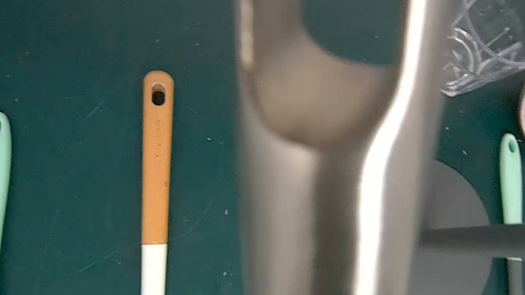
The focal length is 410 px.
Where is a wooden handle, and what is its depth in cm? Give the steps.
Location: (159, 83)
Opposite edges: (155, 244), (158, 71)
Apparent size = √((158 - 155)² + (244 - 71)²) = 173 px
Physical size ≈ 12.4 cm
Depth = focal length × physical size / apparent size = 410 × 12.4 / 173 = 29.4 cm
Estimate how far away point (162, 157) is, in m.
0.306
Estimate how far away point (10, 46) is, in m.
0.305
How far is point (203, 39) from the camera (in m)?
0.337
